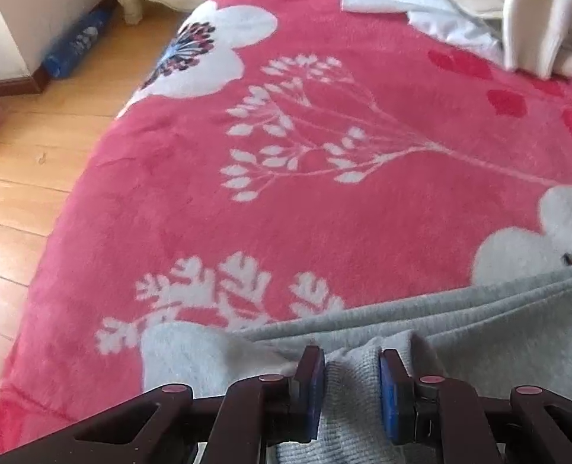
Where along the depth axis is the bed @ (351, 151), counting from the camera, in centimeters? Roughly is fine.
37 cm.
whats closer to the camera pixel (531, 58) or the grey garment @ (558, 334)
The grey garment @ (558, 334).
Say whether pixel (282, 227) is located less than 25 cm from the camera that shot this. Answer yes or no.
No.
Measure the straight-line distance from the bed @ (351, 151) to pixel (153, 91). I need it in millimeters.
214 mm.
